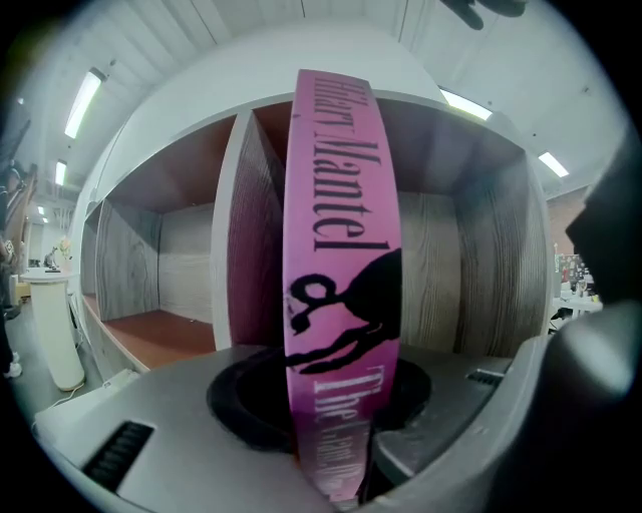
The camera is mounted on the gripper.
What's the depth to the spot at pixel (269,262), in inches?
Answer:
It's about 4.5 in away.
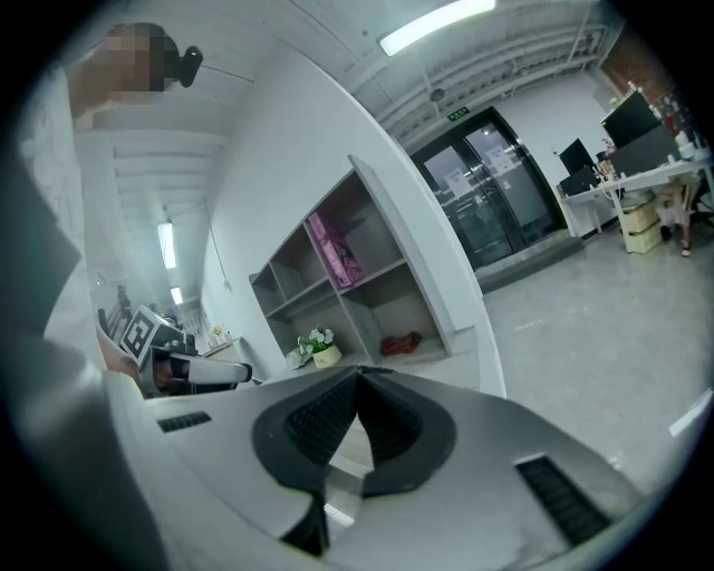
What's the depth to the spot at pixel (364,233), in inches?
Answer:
It's about 22.8 in away.
